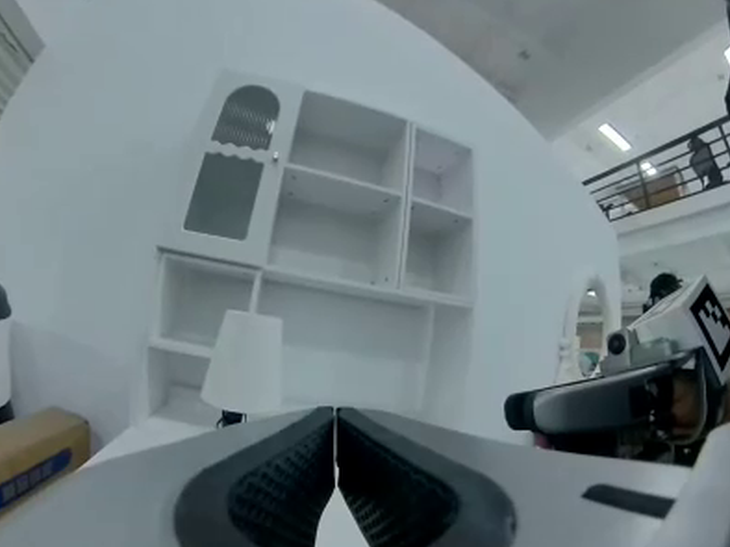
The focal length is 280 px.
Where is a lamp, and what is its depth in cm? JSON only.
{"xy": [243, 381], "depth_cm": 45.0}
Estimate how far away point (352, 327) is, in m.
1.026
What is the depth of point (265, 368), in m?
0.475
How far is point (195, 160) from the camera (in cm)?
73.1
